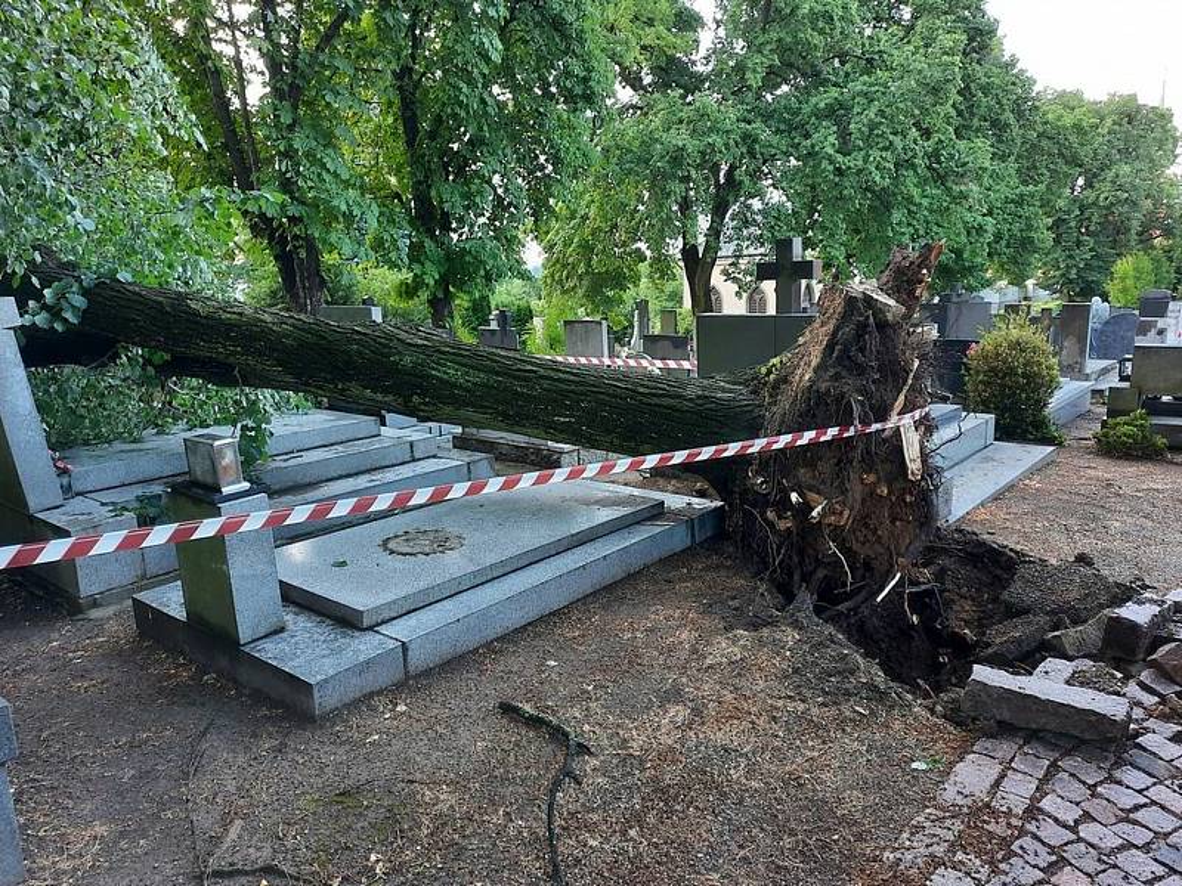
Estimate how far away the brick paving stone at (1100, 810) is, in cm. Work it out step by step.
Edges: (1090, 798), (1115, 823)
True span ≈ 11.5 cm
Span in pixels = √((1115 − 1090)² + (823 − 798)²) = 35 px
Focal length ≈ 810 px
Distance from the camera = focal length × true span / span in pixels = 810 × 11.5 / 35 = 266.1 cm
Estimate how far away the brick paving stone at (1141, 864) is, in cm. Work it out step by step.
Edges: (1121, 852), (1159, 879)
True span ≈ 14.0 cm
Span in pixels = √((1159 − 1121)² + (879 − 852)²) = 47 px
Distance from the camera = focal length × true span / span in pixels = 810 × 14.0 / 47 = 241.3 cm
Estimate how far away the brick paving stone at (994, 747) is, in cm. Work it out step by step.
Edges: (973, 747), (1022, 743)
True span ≈ 18.6 cm
Span in pixels = √((1022 − 973)² + (747 − 743)²) = 49 px
Distance from the camera = focal length × true span / span in pixels = 810 × 18.6 / 49 = 307.5 cm
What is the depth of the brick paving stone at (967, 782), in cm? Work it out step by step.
Edges: (982, 755), (952, 804)
True span ≈ 20.4 cm
Span in pixels = √((982 − 952)² + (804 − 755)²) = 57 px
Distance from the camera = focal length × true span / span in pixels = 810 × 20.4 / 57 = 289.9 cm
